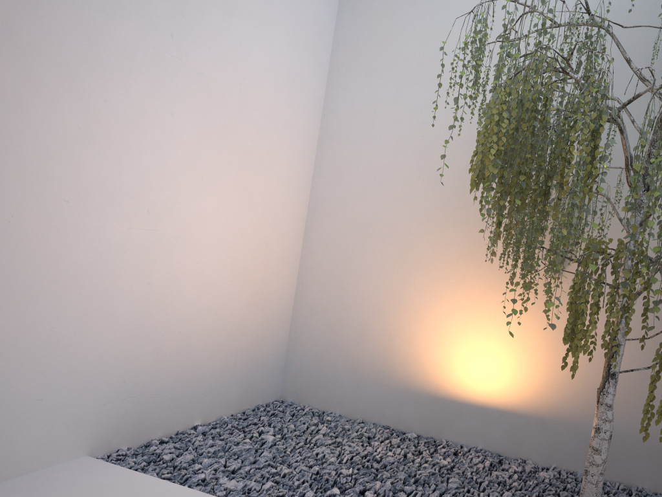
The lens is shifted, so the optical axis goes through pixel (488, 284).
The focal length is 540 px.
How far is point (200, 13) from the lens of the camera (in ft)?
9.32

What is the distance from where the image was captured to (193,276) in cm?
309

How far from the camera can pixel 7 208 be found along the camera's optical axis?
2142 mm

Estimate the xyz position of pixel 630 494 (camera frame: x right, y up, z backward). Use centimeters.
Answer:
(91, -126, -327)

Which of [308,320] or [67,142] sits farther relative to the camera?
[308,320]

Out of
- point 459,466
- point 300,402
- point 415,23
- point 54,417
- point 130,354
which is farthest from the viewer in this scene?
point 300,402

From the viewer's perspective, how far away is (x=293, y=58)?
359cm

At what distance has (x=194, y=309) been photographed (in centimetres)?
315

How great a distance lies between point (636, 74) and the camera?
2816 millimetres

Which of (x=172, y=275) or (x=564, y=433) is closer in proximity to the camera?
(x=172, y=275)

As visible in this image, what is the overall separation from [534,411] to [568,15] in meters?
2.56

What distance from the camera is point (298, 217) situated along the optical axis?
3922mm

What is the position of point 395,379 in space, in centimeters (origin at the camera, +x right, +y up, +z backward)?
(-61, -66, -381)

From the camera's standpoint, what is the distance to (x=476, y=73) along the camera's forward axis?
2.61 metres

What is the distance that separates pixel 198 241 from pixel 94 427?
3.51 feet

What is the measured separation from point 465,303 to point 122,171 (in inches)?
80.8

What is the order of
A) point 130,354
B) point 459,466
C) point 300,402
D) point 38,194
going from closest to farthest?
1. point 38,194
2. point 130,354
3. point 459,466
4. point 300,402

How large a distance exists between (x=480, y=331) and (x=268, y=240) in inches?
61.4

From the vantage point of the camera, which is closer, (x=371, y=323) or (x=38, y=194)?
(x=38, y=194)

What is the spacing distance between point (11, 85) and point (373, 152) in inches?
81.1

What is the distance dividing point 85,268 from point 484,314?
2182mm

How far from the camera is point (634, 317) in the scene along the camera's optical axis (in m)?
3.37

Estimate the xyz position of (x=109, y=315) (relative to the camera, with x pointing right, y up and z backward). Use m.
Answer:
(-1.82, -0.15, -2.64)
